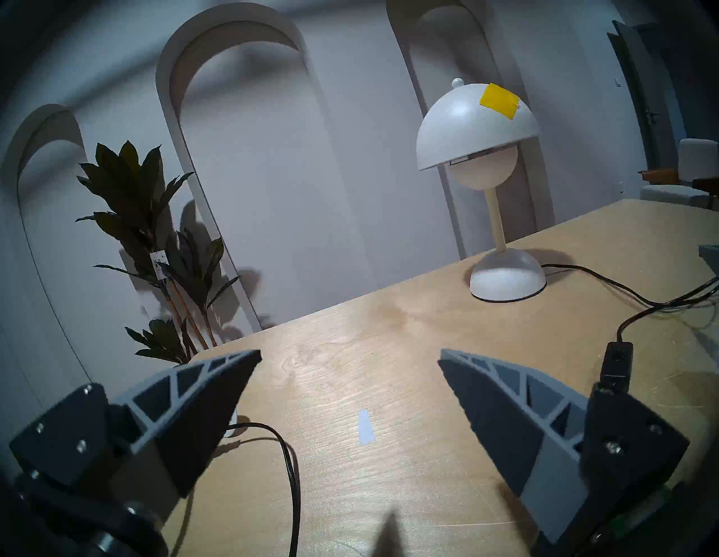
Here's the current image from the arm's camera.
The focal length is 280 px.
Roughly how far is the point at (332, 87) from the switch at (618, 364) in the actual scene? 1.80 m
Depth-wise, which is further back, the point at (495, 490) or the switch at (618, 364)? The switch at (618, 364)
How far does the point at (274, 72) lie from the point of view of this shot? 1.49 m
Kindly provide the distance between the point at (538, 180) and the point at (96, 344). 3.34 m
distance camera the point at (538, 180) 1.98 m
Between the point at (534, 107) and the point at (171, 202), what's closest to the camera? The point at (171, 202)
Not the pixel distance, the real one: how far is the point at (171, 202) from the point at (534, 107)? 2.47 m
